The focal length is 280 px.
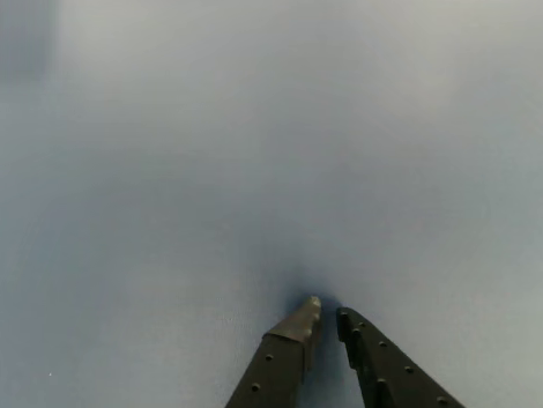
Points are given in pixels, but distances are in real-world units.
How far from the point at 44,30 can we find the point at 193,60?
0.236ft

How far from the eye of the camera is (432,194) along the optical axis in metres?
0.12

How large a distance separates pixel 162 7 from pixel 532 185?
18.7 centimetres

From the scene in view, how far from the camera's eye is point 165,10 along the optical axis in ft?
0.43

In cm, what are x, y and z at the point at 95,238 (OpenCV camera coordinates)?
(-7.8, 1.5, 12.8)

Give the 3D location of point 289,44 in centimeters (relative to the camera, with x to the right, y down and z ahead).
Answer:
(0.8, -7.3, 12.9)

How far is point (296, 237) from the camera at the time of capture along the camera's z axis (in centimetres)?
12.6

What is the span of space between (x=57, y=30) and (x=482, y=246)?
0.22 metres

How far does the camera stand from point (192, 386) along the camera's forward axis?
0.12m

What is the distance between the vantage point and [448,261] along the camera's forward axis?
0.12m

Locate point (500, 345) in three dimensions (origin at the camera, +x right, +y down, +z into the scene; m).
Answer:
(0.100, 0.062, 0.122)

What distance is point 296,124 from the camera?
0.13 meters

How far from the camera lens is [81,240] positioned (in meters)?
0.13

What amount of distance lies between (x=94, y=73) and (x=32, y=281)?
0.10 metres

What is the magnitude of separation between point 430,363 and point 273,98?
0.445 feet

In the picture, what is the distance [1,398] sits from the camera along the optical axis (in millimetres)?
128

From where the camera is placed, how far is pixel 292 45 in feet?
0.42

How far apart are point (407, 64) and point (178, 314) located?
0.15 m
